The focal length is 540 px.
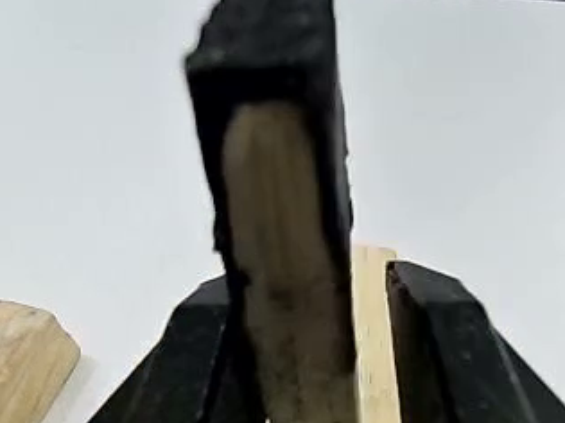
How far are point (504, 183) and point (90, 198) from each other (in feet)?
0.621

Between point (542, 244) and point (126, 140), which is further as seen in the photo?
point (126, 140)

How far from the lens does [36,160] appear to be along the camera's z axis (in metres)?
0.283

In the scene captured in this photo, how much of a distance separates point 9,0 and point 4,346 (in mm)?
331

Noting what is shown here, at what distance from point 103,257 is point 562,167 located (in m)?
0.209

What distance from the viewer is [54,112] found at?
31.5 cm

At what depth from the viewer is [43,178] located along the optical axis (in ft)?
0.897

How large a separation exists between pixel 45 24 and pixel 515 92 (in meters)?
0.307

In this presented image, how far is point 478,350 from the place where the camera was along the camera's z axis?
66 millimetres

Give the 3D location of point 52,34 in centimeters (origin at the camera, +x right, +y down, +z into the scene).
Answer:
(-14.7, -11.3, 37.8)

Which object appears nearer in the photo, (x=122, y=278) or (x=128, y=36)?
(x=122, y=278)

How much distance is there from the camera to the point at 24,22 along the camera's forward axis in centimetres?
39.4

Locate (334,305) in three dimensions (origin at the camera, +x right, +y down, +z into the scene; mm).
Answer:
(6, 11, 64)

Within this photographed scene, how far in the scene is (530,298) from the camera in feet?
0.643

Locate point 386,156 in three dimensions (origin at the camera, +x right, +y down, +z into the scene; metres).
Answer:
(0.051, -0.026, 0.263)

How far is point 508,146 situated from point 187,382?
23.6 cm

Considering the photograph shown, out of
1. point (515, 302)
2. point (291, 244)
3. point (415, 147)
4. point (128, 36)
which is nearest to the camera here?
point (291, 244)

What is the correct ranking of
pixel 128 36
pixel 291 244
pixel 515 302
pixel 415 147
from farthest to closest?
1. pixel 128 36
2. pixel 415 147
3. pixel 515 302
4. pixel 291 244

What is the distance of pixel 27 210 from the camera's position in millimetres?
257

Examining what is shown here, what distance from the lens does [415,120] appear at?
0.922ft

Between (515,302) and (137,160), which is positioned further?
(137,160)

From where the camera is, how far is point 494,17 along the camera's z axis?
0.352 m
